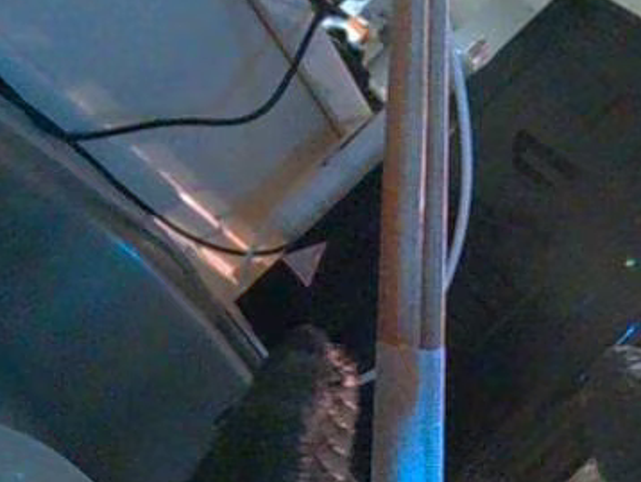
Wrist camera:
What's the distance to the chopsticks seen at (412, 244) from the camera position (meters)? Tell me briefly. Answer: From where the picture was taken, the chopsticks seen at (412, 244) is about 0.107m away.
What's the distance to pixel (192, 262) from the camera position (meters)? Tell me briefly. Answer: From where the picture was taken, pixel (192, 262) is about 0.656m away.
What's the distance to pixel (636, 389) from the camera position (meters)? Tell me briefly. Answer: From where the picture was taken, pixel (636, 389) is about 0.085m away.
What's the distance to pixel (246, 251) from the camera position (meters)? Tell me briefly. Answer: From where the picture was taken, pixel (246, 251) is about 0.720m away.
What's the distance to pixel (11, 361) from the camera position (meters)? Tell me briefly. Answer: From where the picture was taken, pixel (11, 361) is about 0.551m away.
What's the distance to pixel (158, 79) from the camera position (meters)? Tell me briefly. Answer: From where the picture was taken, pixel (158, 79) is about 0.630m away.
